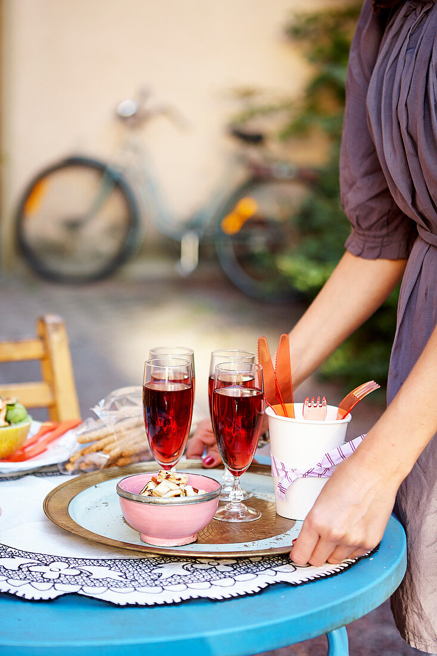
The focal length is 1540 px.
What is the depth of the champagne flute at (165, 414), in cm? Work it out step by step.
Edges: (167, 358), (167, 470)
Actual size ≈ 11.9 cm
Size in the image = 470 − 358 = 112 px
Distance from the camera = focal length × actual size ÷ size in the image = 1540 × 11.9 ÷ 112 = 163.6 cm
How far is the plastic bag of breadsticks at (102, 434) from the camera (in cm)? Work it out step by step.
Edges: (69, 456), (151, 456)
Actual size ≈ 9.7 cm
Size in the image = 151 − 69 = 82 px
Distance from the camera = focal length × actual size ÷ size in the image = 1540 × 9.7 ÷ 82 = 182.2 cm
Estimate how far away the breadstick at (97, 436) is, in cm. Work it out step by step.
Edges: (77, 440), (112, 430)
Actual size ≈ 4.2 cm
Size in the image = √((112 − 77)² + (440 − 430)²) = 36 px
Distance from the camera = focal length × actual size ÷ size in the image = 1540 × 4.2 ÷ 36 = 179.7 cm
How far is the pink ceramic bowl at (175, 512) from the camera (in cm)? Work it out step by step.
Edges: (116, 490), (221, 490)
Actual size ≈ 10.2 cm
Size in the image = 221 − 116 = 105 px
Distance from the camera = focal length × actual size ÷ size in the image = 1540 × 10.2 ÷ 105 = 149.6 cm
